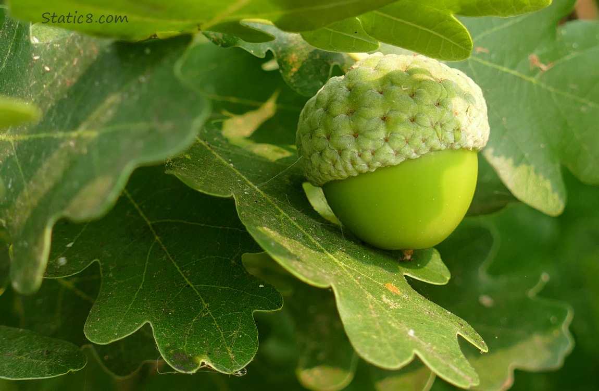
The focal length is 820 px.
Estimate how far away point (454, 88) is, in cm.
9.4
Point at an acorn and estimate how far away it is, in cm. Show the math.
Location: (395, 148)
Edges: (389, 55), (402, 247)
Apparent size = √((402 - 389)² + (247 - 55)²) = 192 px
Actual size ≈ 2.2 cm
Distance = focal length × actual size / apparent size = 820 × 2.2 / 192 = 9.4 cm
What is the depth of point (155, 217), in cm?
10.2
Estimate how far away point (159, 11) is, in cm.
7.4
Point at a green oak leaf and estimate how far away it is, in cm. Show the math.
Location: (170, 273)
Edges: (59, 223), (256, 342)
Apparent size = √((256 - 59)² + (342 - 223)²) = 230 px
Actual size ≈ 2.7 cm
Distance = focal length × actual size / apparent size = 820 × 2.7 / 230 = 9.6 cm
